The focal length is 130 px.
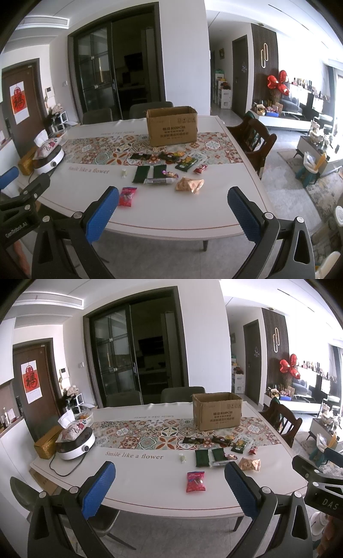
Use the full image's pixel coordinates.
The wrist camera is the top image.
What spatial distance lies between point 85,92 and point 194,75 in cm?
175.0

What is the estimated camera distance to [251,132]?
810mm

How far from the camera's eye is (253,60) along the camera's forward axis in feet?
5.958

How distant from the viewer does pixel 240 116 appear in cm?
302.4

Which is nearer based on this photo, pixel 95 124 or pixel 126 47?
pixel 95 124

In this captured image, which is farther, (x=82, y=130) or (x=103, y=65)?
(x=103, y=65)

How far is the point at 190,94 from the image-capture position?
1.631 meters

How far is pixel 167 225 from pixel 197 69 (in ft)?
5.503

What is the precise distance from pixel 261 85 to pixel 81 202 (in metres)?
3.095

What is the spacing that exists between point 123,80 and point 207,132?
167.0 cm

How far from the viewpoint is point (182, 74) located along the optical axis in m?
1.487

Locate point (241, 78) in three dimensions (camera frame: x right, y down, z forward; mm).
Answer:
(1707, -1731, 2641)

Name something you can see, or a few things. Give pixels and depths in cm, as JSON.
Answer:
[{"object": "dark wooden chair", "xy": [255, 139], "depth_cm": 73.3}]

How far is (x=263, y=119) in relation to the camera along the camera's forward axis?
205.2cm

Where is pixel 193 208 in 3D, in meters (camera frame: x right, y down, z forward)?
(0.056, 0.174, 0.348)

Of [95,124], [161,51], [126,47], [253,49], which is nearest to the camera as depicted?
[95,124]

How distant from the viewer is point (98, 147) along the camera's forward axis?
68.3cm

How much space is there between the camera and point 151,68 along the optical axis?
62.67 inches
